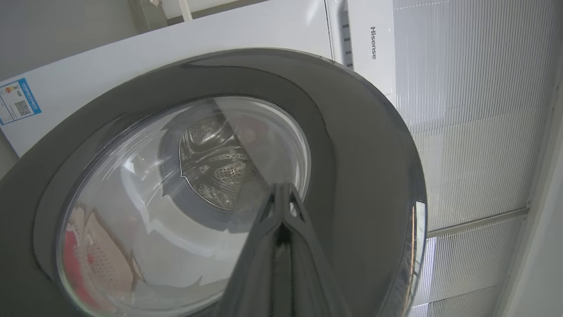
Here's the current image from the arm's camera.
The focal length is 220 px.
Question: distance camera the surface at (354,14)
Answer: About 41.2 cm from the camera.

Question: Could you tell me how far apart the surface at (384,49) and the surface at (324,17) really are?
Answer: That's roughly 14.6 cm.

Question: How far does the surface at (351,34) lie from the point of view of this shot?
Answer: 42.0 cm.

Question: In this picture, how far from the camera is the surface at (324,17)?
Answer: It's roughly 39.6 cm from the lens.

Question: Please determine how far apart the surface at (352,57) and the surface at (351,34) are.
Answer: Around 4.4 cm.

